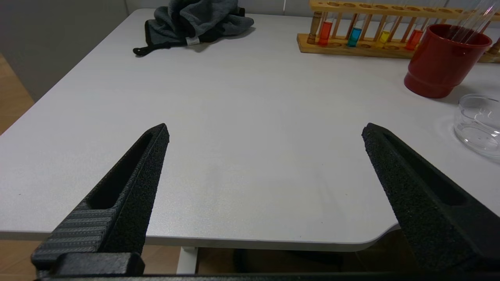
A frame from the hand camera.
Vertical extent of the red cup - 3.2in
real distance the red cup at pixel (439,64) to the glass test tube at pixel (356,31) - 6.8in
